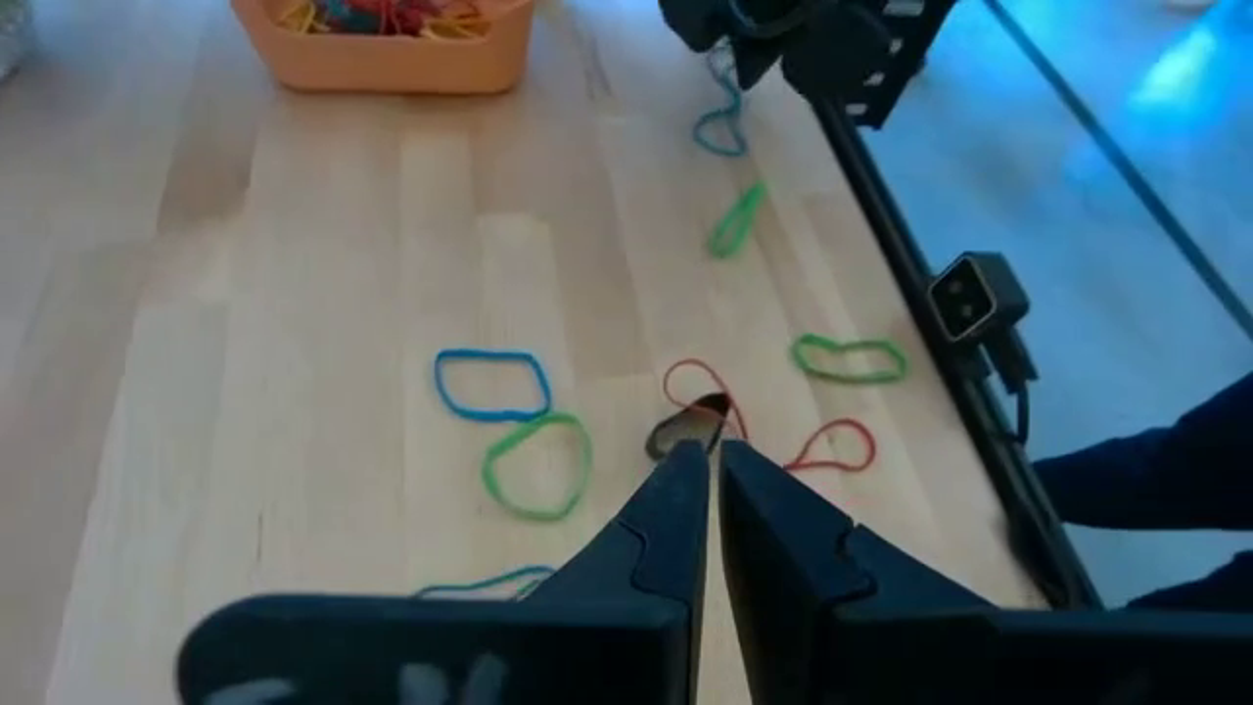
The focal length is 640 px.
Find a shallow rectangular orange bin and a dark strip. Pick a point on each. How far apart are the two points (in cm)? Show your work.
Shallow rectangular orange bin: at (320, 61), depth: about 42.5 cm
Dark strip: at (1107, 145), depth: about 200.1 cm
Offset in the image plane: about 179.0 cm
Depth offset = 200.1 - 42.5 = 157.6 cm
Total distance = sqrt(offset in the image plane^2 + depth offset^2) = sqrt(179.0^2 + 157.6^2) = 238.5 cm
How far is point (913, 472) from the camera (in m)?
0.37
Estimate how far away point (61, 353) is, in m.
0.33
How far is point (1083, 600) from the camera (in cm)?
33.7
